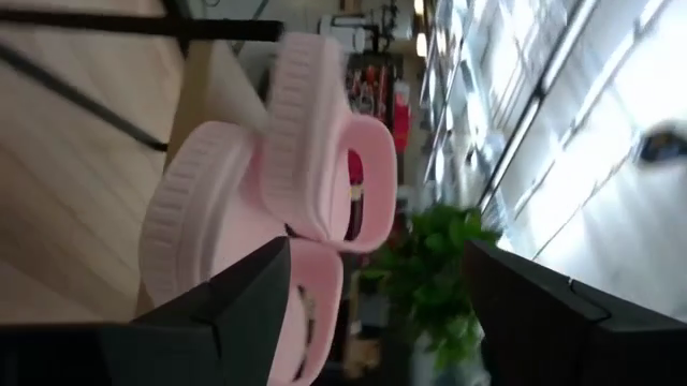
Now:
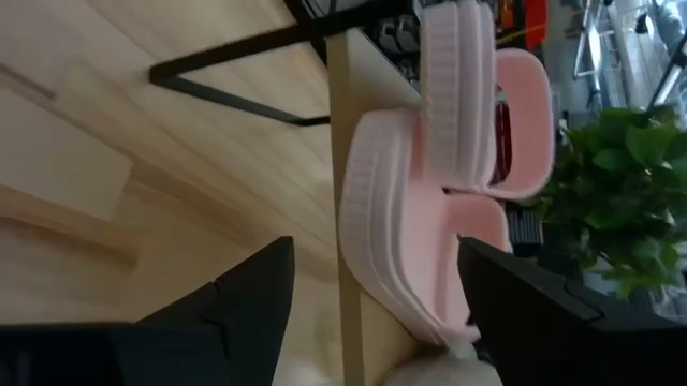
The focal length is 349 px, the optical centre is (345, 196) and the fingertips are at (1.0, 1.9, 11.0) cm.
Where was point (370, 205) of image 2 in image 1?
[186, 211]
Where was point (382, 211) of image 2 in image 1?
[198, 219]
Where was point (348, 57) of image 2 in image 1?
[210, 65]
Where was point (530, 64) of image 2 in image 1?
[382, 132]
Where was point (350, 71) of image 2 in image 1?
[209, 78]
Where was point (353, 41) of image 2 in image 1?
[218, 52]
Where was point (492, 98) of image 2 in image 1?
[335, 134]
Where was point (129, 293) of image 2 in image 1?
out of view
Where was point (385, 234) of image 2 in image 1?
[195, 245]
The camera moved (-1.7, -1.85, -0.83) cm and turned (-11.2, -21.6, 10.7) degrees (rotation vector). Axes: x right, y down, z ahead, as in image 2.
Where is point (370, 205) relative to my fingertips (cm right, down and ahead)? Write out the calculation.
Match in image 1: (186, 211)
Lens distortion: small
Without the rotation = (186, 211) rotated by (11.2, 21.6, -10.7) degrees = (326, 159)
Disparity in y = 159 − 205 = -46 px
Pixels from centre = 159 − 196 = -37 px
Depth = (focal length × move down − pixels from centre × move ahead) / disparity = (349 × (-1.85) − (-37) × (-0.83)) / (-46) = (-645.65 − 30.71) / (-46) = -676.36 / (-46) = 14.7 cm
Right of the camera = (x − centre x) × depth / focal length = (370 − 345) × 14.7 / 349 = 1.1 cm
Down from the camera = (y − centre y) × depth / focal length = (205 − 196) × 14.7 / 349 = 0.4 cm
Offset = (right, down, depth) − fingertips = (1.1, 0.4, 14.7) − (1.0, 1.9, 11.0) = (0.1, -1.5, 3.7) cm
Would closing now pinch that exact spot? no
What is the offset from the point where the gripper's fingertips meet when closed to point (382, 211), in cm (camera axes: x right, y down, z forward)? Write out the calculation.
Match in image 1: (198, 219)
Lens distortion: small
Without the rotation = (198, 219) rotated by (11.2, 21.6, -10.7) degrees = (337, 164)
Disparity in y = 164 − 211 = -47 px
Pixels from centre = 164 − 196 = -32 px
Depth = (focal length × move down − pixels from centre × move ahead) / disparity = (349 × (-1.85) − (-32) × (-0.83)) / (-47) = (-645.65 − 26.56) / (-47) = -672.21 / (-47) = 14.3 cm
Right of the camera = (x − centre x) × depth / focal length = (382 − 345) × 14.3 / 349 = 1.5 cm
Down from the camera = (y − centre y) × depth / focal length = (211 − 196) × 14.3 / 349 = 0.6 cm
Offset = (right, down, depth) − fingertips = (1.5, 0.6, 14.3) − (1.0, 1.9, 11.0) = (0.5, -1.3, 3.3) cm
Would closing now pinch that exact spot? no
